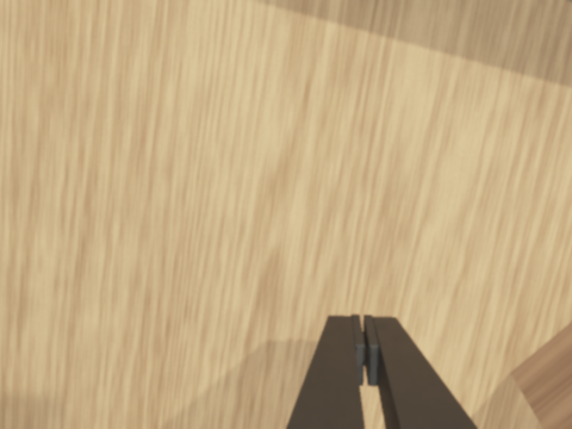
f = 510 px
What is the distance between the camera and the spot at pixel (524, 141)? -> 15.9 centimetres.
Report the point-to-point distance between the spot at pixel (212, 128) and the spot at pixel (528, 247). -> 11.4 centimetres.
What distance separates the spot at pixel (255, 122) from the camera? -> 17.0 centimetres.
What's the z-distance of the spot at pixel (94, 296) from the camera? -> 19.1 centimetres.
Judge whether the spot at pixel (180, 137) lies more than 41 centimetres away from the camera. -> No.
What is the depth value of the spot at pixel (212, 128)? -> 17.2 centimetres.
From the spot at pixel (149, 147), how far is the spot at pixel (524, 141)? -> 12.5 centimetres.
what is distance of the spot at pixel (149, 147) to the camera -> 17.7 centimetres.
